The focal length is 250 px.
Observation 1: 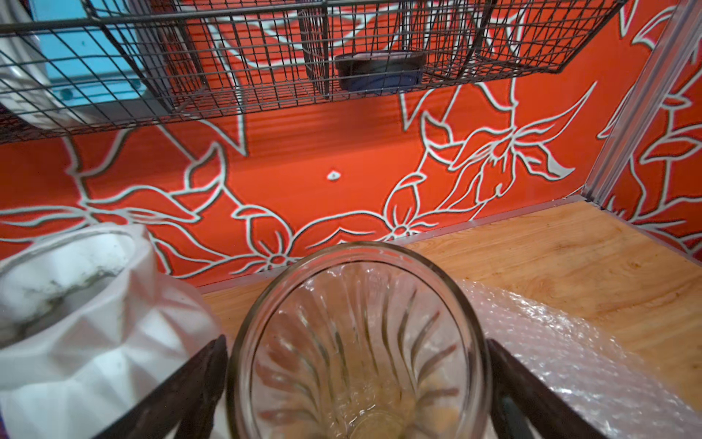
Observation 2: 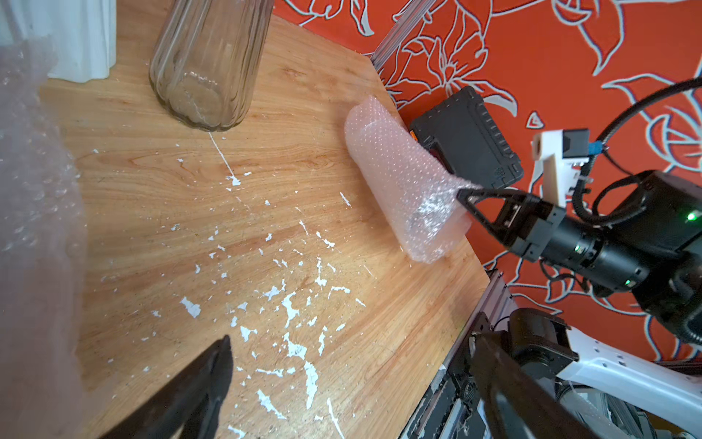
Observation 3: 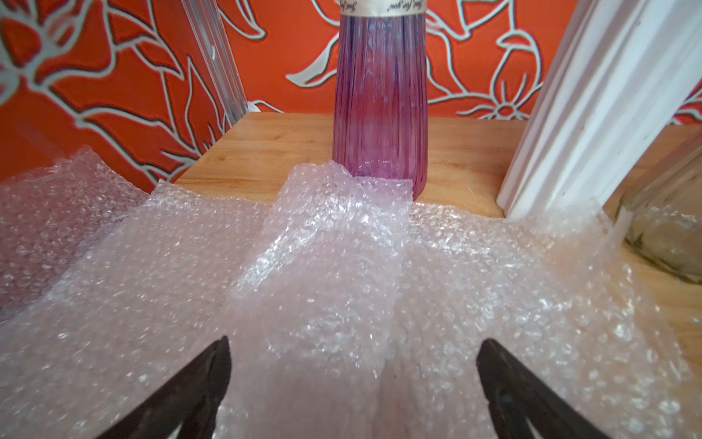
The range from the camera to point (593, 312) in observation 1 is 31.7cm.
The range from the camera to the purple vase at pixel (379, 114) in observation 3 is 20.1cm.
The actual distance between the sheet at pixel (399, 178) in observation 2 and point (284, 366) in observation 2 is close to 26.4cm.
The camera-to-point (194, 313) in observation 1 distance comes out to 13.0cm.
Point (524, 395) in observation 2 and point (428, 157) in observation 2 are 34.4cm apart.
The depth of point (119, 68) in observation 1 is 13.3cm.
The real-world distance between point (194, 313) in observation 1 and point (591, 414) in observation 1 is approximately 25.4cm.
